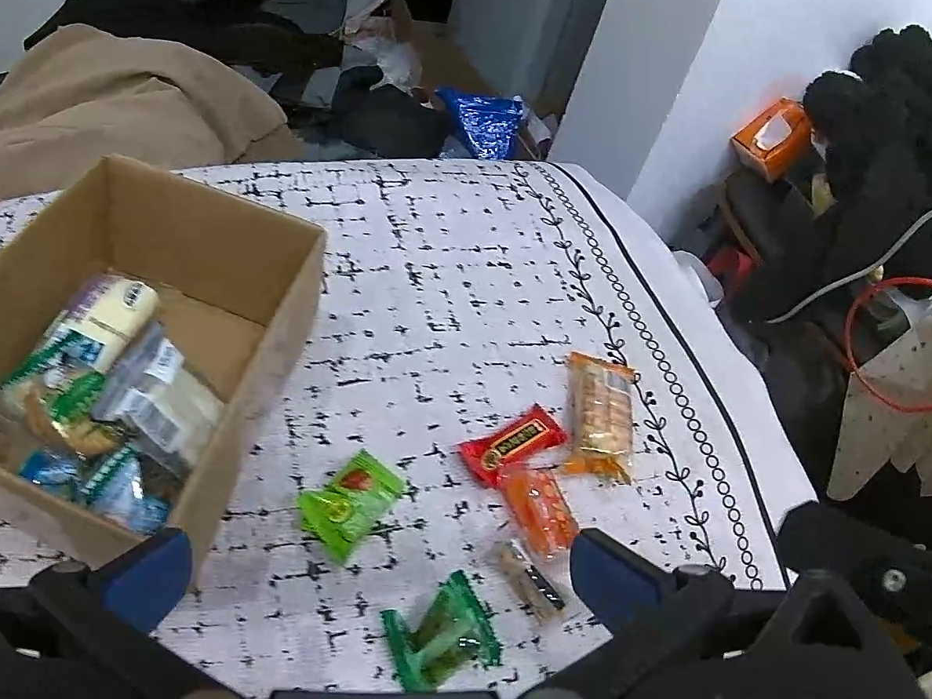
Q1. Which is the more distant of the dark green packet at (x=441, y=634) and the orange packet at (x=539, y=508)?
1: the orange packet
2: the dark green packet
A1. 1: the orange packet

Q2. narrower than 7 cm, the orange packet at (x=539, y=508)?
1: No
2: Yes
A2. 2: Yes

Q3. How far off is the cloth at (x=452, y=262) from whoever took this picture?
1: 44.9 cm
2: 23.4 cm
3: 86.1 cm
A3. 1: 44.9 cm

Q4. Which one is closer to the lens, the long orange biscuit pack at (x=602, y=415) or the tan blanket at (x=105, y=99), in this image?
1: the tan blanket
2: the long orange biscuit pack
A4. 2: the long orange biscuit pack

Q5. farther from camera: the red packet at (x=513, y=445) or the light green packet at (x=350, y=504)?
1: the light green packet
2: the red packet
A5. 2: the red packet

